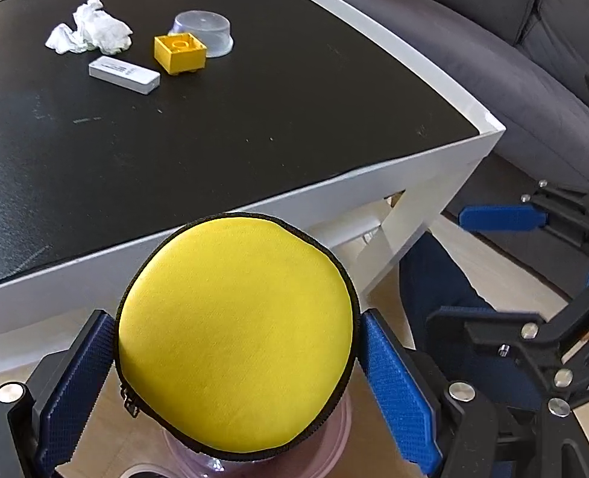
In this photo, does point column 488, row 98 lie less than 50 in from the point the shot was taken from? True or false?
true
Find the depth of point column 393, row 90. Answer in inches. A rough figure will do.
14 in.
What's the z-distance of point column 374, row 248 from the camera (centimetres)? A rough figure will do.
Roughly 60 cm.
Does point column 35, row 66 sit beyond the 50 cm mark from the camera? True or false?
false
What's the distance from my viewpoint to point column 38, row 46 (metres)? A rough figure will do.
Close to 0.24 m.
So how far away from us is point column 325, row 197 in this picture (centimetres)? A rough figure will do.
I'd estimate 24 cm.
